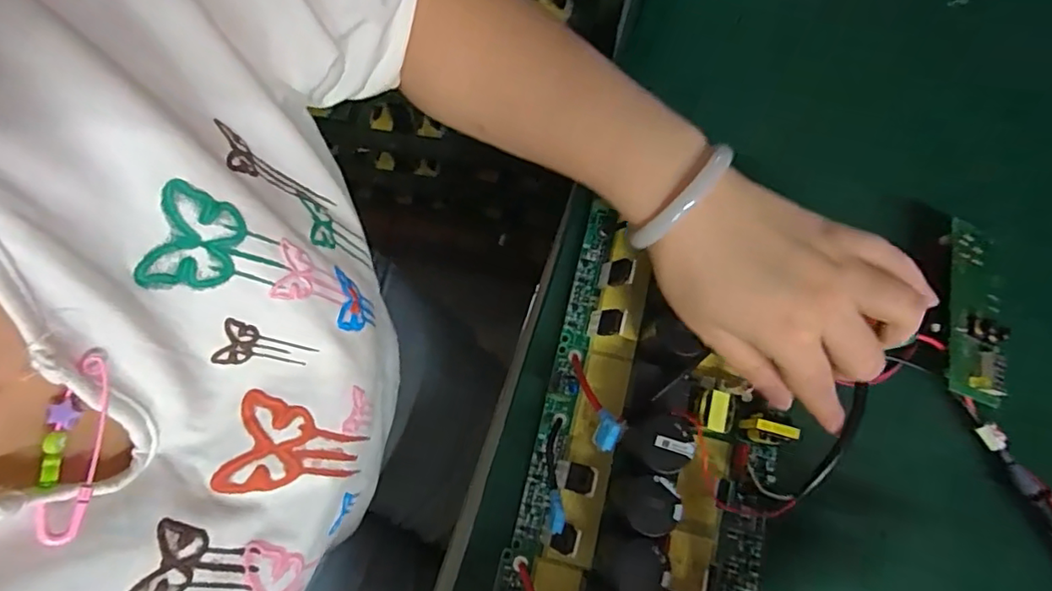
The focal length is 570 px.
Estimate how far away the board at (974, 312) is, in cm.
33.8
